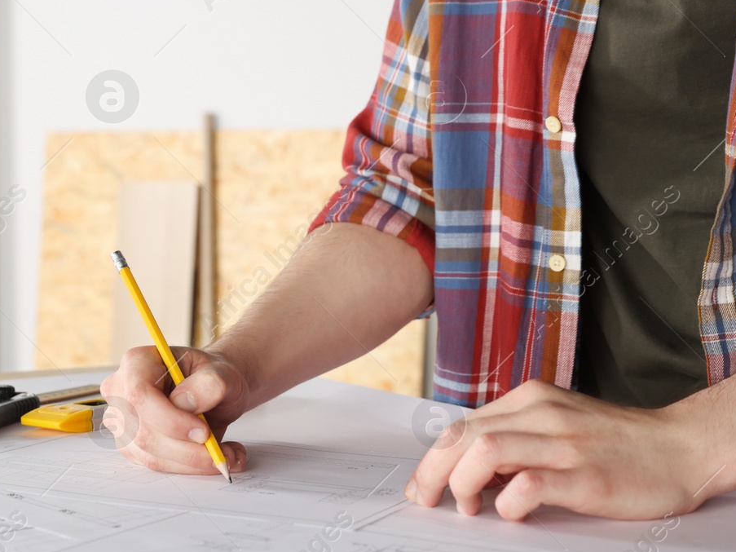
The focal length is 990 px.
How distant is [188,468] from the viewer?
900mm

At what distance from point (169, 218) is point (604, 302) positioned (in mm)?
2287

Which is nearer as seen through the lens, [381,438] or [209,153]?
[381,438]

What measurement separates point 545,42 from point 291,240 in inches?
76.3

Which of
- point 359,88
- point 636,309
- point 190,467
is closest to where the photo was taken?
point 190,467

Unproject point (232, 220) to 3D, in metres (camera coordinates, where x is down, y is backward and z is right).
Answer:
(-0.18, -3.24, -0.45)

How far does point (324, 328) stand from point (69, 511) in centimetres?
48

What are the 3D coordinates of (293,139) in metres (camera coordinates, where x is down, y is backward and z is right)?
(-0.44, -3.16, -0.24)

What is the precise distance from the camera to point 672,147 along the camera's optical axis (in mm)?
1149

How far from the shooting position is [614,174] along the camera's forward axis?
1.20 meters

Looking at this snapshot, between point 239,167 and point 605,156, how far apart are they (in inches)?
85.8

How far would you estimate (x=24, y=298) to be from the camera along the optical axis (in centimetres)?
382

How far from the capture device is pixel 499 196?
4.26 ft

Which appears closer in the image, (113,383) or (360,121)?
(113,383)

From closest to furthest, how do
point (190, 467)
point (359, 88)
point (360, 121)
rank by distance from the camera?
point (190, 467)
point (360, 121)
point (359, 88)

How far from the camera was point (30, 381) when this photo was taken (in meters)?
1.27

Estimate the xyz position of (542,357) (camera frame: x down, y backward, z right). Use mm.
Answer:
(101, -1259, 216)

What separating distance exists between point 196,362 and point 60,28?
2.95 metres

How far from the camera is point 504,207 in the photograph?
1.29m

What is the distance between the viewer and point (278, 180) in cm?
317

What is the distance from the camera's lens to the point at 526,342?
128 centimetres

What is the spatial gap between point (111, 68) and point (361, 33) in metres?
1.02

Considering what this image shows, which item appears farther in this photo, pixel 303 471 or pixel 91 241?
pixel 91 241
